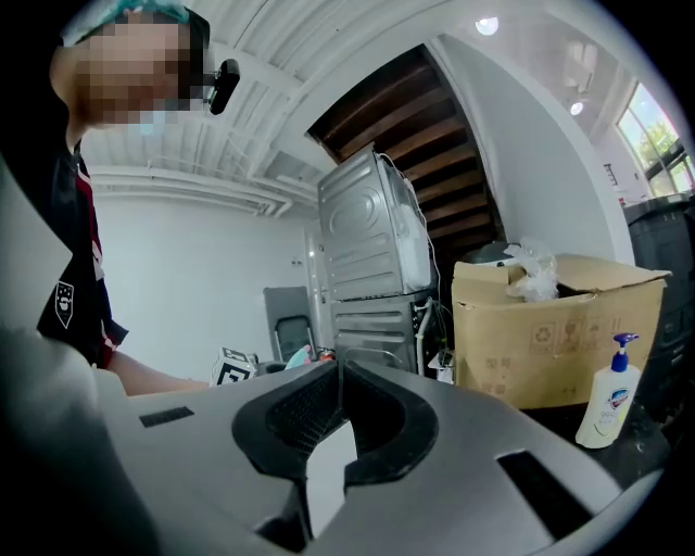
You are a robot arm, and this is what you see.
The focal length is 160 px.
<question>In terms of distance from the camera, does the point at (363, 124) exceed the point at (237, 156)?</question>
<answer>no</answer>
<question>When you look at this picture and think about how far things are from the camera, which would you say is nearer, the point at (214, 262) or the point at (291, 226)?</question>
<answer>point at (214, 262)</answer>
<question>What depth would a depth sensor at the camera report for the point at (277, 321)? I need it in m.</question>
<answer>1.97</answer>
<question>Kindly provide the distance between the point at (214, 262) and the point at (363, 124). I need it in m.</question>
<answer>2.21</answer>
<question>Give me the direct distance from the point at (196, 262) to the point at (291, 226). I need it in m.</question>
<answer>1.53</answer>
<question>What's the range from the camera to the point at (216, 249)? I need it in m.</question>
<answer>1.72</answer>
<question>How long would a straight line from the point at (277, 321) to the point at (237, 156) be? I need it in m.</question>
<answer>2.09</answer>
